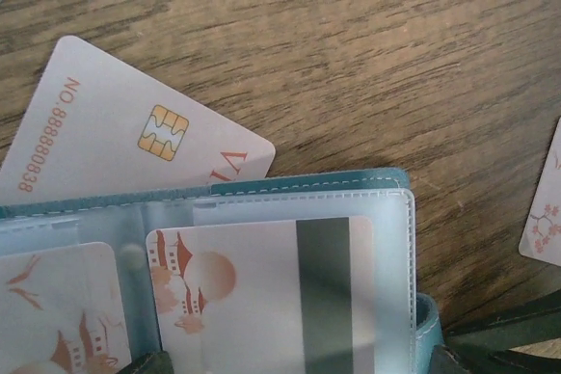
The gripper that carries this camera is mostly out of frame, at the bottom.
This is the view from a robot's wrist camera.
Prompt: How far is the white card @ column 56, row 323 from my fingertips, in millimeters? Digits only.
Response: 56

